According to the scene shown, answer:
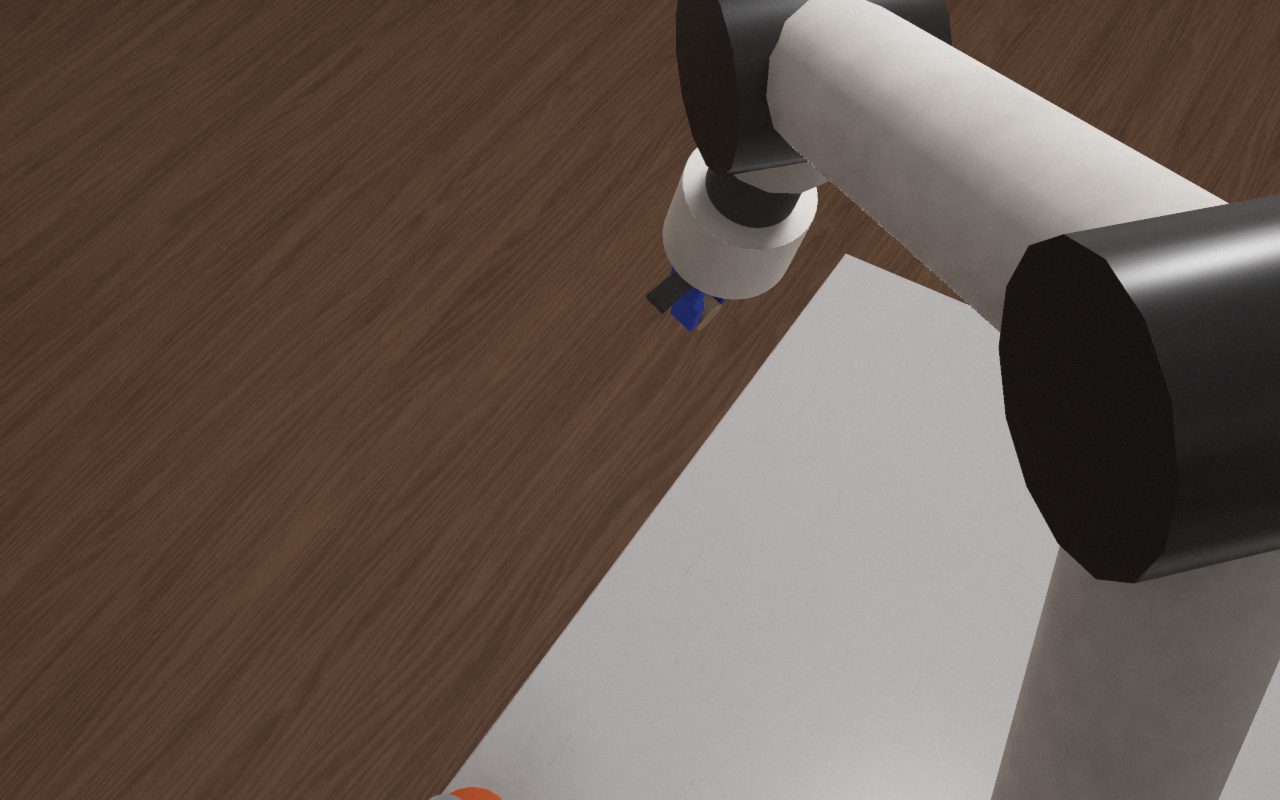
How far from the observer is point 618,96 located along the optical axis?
2.964m

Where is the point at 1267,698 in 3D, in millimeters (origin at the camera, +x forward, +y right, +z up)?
(1393, 519, -247)

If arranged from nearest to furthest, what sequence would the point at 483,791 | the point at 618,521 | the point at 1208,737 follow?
the point at 1208,737 < the point at 483,791 < the point at 618,521

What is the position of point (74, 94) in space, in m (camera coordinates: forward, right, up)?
(2.914, -0.978, 0.529)

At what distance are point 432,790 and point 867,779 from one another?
874mm

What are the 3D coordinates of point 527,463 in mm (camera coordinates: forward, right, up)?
(2411, -161, -91)

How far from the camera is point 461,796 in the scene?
124.6cm

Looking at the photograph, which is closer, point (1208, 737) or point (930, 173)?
point (1208, 737)

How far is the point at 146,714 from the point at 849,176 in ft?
5.360

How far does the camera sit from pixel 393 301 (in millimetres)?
2614

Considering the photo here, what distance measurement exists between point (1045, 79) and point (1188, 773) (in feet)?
8.527

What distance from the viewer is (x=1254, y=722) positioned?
4.518 ft

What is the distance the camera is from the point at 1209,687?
22.17 inches

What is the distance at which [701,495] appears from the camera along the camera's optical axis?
1511mm

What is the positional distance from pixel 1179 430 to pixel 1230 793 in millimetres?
982

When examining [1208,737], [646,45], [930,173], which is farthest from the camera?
[646,45]

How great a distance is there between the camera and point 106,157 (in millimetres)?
2810

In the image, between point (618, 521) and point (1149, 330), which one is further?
point (618, 521)

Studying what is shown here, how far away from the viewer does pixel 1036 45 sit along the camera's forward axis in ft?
10.189

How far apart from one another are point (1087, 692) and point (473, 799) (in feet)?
2.420

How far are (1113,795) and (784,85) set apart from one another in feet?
1.219

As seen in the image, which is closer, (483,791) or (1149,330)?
(1149,330)

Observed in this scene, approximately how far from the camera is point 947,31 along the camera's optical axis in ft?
2.805
